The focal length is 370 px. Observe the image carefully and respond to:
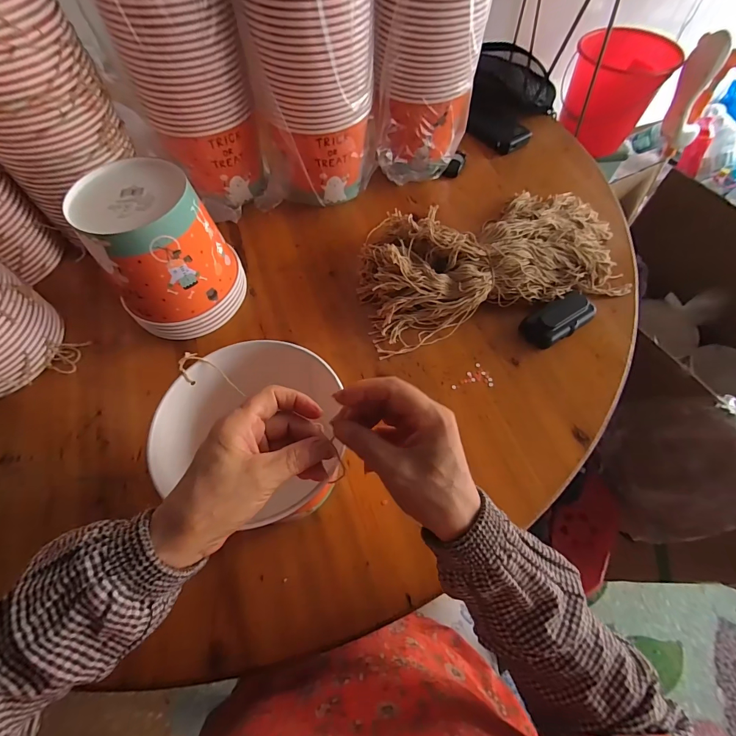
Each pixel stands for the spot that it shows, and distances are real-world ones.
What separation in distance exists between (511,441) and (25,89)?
0.679 meters

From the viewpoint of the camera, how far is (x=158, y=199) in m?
0.416

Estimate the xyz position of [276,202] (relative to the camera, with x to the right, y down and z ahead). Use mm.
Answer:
(-161, -289, 649)

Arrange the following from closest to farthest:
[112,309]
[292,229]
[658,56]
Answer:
1. [112,309]
2. [292,229]
3. [658,56]

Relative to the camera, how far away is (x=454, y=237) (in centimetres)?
51.9

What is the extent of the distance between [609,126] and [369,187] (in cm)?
129.4

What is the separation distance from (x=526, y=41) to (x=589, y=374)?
1330 mm

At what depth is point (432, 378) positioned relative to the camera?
1.596 ft

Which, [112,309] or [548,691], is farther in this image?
[112,309]

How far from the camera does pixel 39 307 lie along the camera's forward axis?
0.482 metres

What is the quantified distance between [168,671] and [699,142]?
241.1 centimetres

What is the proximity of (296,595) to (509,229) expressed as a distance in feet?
1.723

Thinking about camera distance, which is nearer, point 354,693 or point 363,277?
point 354,693

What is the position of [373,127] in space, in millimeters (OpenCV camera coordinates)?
(9, -381, 587)

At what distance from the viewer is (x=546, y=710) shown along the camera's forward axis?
0.279 metres

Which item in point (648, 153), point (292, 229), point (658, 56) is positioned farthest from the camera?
point (648, 153)

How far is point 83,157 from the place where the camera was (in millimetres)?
484

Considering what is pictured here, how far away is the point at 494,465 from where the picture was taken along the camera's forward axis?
431 millimetres

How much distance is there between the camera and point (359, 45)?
17.88 inches

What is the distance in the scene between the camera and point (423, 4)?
18.20 inches

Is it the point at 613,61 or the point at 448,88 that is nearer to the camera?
the point at 448,88

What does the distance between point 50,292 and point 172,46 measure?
364 millimetres

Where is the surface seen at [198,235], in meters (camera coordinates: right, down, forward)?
(-0.198, -0.155, 0.434)
